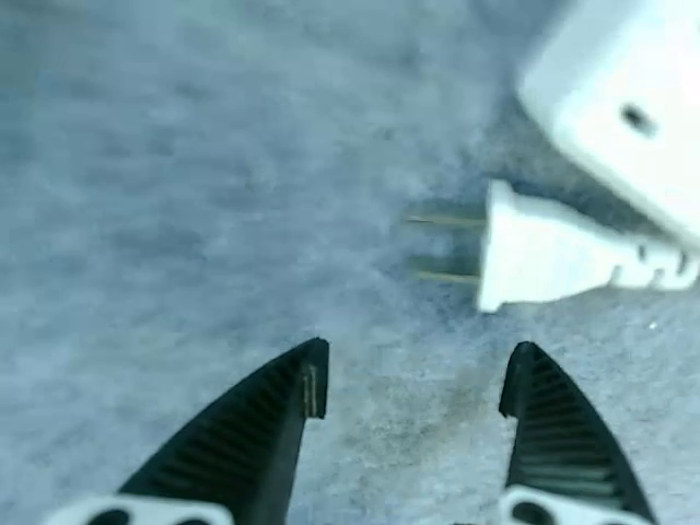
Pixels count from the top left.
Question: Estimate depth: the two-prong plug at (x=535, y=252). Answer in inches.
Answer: Approx. 3.9 in.

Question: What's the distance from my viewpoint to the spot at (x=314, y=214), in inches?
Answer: Approx. 4.4 in.

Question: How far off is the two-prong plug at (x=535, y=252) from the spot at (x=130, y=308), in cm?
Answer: Approx. 9.7 cm.

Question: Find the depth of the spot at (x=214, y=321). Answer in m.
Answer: Approx. 0.128 m.

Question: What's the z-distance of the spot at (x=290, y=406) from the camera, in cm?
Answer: Approx. 10.4 cm.

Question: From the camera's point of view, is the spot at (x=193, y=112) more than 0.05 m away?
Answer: Yes.

